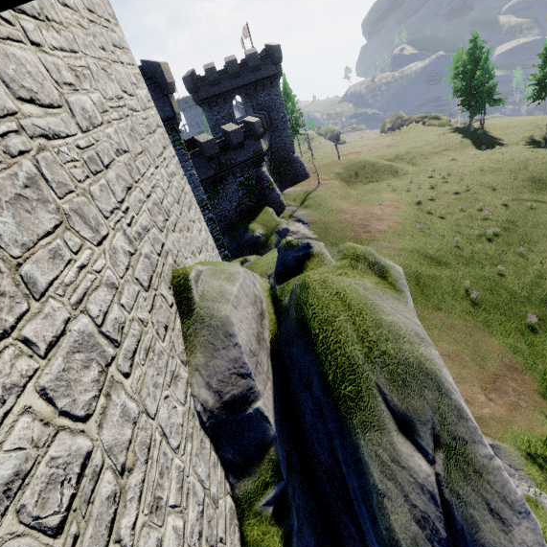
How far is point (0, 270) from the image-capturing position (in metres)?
1.97

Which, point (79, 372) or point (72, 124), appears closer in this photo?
point (79, 372)

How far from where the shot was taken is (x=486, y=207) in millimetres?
28428

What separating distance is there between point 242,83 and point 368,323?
39.1 m

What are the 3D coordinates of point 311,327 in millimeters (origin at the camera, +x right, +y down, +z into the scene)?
(626, 874, 5034)

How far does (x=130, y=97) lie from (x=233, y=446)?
6.68 m

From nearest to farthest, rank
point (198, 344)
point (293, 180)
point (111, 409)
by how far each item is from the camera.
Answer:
point (111, 409) → point (198, 344) → point (293, 180)

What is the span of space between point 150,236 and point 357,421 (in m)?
4.09

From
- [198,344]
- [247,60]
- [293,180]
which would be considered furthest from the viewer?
[293,180]

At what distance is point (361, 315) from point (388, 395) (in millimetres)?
1310

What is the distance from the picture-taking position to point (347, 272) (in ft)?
23.7

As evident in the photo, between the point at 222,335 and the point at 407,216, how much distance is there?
2715 cm

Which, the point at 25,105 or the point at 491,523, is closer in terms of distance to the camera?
the point at 25,105

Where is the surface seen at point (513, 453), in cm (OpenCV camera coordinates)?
(937, 701, 1218)

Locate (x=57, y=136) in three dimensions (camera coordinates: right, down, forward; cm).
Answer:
(-221, -140, 309)

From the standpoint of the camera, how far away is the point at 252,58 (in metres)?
34.6

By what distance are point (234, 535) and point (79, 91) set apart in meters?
6.27

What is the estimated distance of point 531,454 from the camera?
1219 centimetres

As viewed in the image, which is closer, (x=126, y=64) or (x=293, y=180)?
(x=126, y=64)

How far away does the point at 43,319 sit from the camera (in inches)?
86.3

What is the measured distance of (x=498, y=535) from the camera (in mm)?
4704

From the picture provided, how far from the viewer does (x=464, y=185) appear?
3281 cm

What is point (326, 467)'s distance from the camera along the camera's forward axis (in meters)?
4.89
